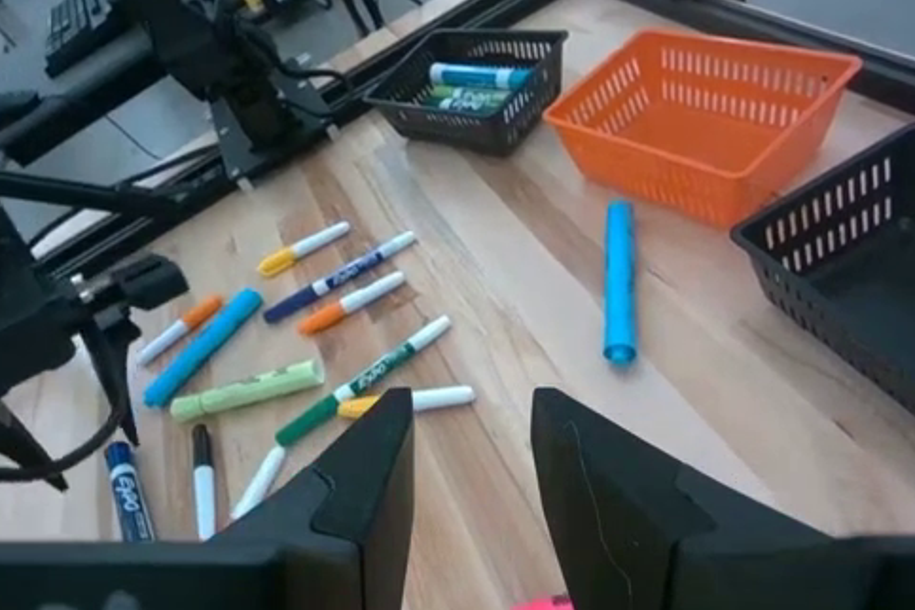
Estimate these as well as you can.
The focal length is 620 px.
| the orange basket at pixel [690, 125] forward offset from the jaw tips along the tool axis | 14.3 inches |
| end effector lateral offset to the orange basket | 7.4 inches to the right |
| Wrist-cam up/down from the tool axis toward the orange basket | Up |
